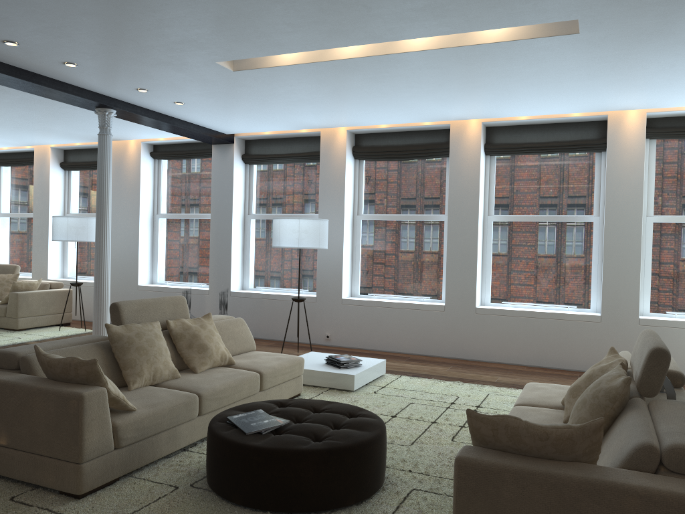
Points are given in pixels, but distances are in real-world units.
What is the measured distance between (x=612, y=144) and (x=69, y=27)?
5.71m

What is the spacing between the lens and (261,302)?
343 inches

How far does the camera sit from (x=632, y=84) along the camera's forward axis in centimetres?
560

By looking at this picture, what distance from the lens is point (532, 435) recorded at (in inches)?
89.4

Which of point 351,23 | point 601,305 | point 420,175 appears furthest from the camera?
point 420,175

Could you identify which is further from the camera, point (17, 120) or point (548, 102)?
point (17, 120)

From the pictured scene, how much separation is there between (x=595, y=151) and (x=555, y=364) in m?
2.61

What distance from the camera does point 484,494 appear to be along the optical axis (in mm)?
2266

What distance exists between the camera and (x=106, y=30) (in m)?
4.54

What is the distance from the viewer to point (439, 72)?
5385 millimetres

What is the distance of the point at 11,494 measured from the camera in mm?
3167

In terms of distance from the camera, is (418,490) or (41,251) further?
(41,251)

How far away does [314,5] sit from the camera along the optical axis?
395cm

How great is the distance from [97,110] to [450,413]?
509 centimetres

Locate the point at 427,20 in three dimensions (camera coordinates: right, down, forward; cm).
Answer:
(59, -166, 417)

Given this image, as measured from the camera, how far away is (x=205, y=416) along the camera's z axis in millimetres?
4082

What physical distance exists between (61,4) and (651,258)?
21.4ft

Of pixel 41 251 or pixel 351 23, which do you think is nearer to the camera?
pixel 351 23

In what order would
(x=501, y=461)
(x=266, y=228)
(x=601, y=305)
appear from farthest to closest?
(x=266, y=228)
(x=601, y=305)
(x=501, y=461)

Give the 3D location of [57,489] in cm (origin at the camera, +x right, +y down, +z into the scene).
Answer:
(-152, 124, 317)

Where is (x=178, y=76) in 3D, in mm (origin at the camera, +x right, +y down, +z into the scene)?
(-1592, -1748, 5752)

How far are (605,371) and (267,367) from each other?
2.60m

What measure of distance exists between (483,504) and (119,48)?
14.8 feet
